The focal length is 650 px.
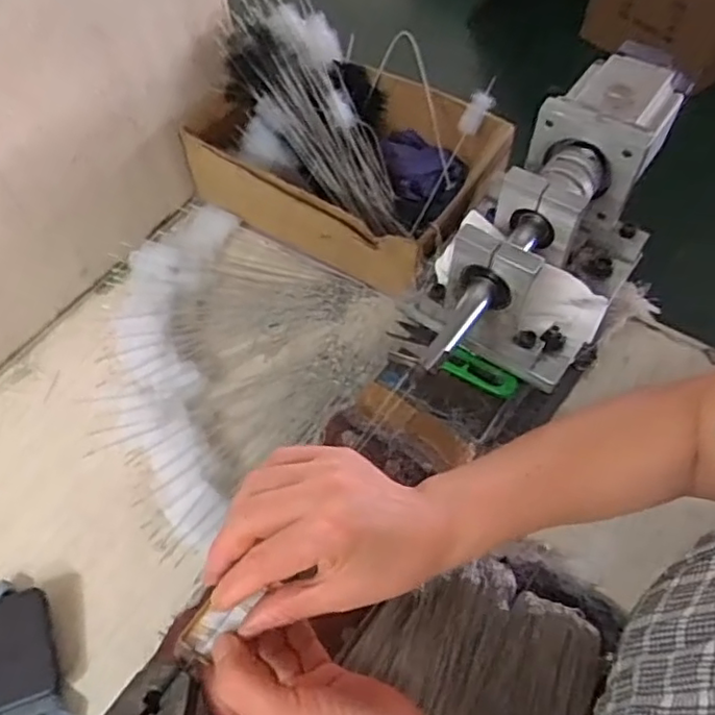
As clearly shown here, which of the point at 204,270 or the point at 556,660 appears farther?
the point at 204,270

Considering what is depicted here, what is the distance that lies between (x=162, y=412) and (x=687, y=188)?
175.9 centimetres

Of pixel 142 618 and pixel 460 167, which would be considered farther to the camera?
pixel 460 167

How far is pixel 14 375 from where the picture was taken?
0.605 meters

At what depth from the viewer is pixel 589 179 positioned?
0.515m

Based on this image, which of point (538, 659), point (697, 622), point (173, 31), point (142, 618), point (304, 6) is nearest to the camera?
point (697, 622)

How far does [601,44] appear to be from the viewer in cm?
199.0

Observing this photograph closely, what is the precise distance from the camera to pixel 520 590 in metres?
0.465

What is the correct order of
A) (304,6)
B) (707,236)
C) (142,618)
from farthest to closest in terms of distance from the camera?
(707,236) → (304,6) → (142,618)

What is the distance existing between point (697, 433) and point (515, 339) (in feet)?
0.499

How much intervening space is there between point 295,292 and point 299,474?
344mm

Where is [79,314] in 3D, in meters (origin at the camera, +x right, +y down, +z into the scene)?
(-0.277, -0.043, 0.636)

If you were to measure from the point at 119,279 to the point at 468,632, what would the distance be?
0.472 metres

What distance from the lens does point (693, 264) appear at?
1.867m

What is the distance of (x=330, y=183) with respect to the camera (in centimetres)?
65.1

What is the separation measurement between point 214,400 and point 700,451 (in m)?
0.385

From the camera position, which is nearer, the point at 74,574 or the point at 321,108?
the point at 74,574

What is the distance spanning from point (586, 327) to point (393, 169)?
0.907ft

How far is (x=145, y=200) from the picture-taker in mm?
668

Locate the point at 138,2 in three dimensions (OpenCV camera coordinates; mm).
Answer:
(-187, -302, 558)

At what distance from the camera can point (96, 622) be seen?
487mm

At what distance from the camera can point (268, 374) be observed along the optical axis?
0.596 m

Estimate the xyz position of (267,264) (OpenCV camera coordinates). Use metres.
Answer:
(-0.095, -0.097, 0.681)
